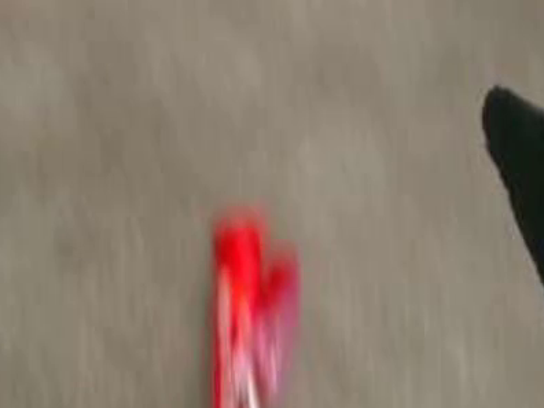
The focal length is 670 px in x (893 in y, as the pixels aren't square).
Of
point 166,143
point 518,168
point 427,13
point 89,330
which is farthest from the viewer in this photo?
point 427,13

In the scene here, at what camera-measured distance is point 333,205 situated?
2.197 feet

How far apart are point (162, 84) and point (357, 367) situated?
1.004ft

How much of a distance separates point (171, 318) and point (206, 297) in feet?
0.119

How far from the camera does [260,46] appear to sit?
80.4 cm

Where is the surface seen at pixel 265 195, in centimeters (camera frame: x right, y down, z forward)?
(-0.9, -0.6, 65.3)

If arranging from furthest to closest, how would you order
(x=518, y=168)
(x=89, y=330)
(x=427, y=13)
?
(x=427, y=13) → (x=89, y=330) → (x=518, y=168)

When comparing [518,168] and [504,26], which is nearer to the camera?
[518,168]

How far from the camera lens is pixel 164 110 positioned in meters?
0.689

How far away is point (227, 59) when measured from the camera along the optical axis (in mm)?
772

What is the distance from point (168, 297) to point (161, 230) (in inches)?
2.27

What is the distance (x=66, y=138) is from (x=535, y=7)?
2.395 ft

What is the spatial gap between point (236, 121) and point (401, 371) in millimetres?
254

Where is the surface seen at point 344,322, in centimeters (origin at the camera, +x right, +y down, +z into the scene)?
(5.6, 7.3, 58.7)

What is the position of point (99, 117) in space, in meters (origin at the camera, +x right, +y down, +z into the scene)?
(-0.175, -0.065, 0.656)

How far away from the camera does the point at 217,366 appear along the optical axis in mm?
510

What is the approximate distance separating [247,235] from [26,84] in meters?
0.265

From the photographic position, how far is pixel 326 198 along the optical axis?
672mm

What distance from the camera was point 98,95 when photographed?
0.676 meters

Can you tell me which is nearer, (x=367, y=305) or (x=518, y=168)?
(x=518, y=168)

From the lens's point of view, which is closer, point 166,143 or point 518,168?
point 518,168

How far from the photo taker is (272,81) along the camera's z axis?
0.768 m

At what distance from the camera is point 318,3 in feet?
2.942
